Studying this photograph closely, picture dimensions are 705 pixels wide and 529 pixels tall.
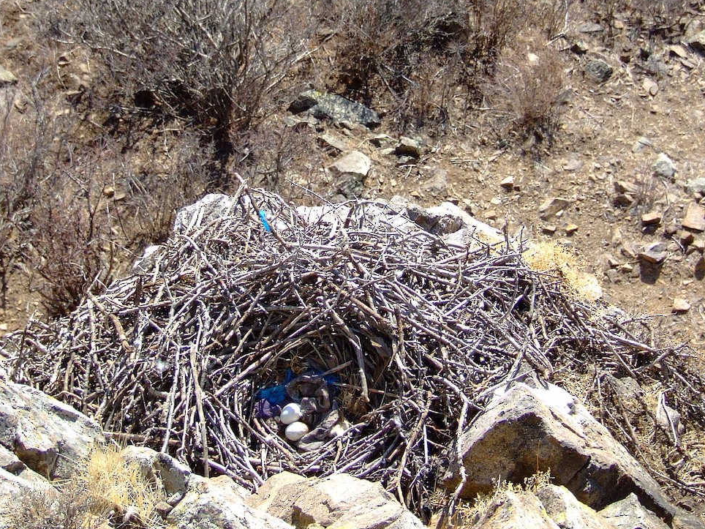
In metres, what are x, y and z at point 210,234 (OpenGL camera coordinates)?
(-0.72, 0.15, -3.79)

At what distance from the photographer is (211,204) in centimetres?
426

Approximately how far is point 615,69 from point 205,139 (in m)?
3.45

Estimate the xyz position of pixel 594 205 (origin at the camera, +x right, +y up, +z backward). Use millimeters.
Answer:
(1737, 426, -5378)

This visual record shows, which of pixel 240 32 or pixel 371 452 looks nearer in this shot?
pixel 371 452

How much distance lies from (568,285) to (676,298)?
125cm

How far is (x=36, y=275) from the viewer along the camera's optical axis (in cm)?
462

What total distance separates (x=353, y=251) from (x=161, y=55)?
8.87ft

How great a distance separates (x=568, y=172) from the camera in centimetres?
556

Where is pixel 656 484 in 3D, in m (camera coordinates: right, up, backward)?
(1.25, -0.91, -3.11)

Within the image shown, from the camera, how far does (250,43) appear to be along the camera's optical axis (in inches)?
208

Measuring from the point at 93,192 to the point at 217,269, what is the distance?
1.84m

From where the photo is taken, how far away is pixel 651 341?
389 centimetres

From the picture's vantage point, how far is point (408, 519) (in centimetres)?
216

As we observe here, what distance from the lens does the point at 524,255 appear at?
431cm

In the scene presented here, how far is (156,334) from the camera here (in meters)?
3.34

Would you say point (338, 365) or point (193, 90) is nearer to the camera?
point (338, 365)

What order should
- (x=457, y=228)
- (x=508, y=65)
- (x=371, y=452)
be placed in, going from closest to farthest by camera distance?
(x=371, y=452) < (x=457, y=228) < (x=508, y=65)

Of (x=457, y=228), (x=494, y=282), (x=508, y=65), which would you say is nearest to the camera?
(x=494, y=282)

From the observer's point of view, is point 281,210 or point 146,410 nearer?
point 146,410

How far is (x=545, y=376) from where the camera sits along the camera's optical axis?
130 inches

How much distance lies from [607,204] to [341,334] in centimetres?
289

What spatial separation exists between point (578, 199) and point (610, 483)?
296cm
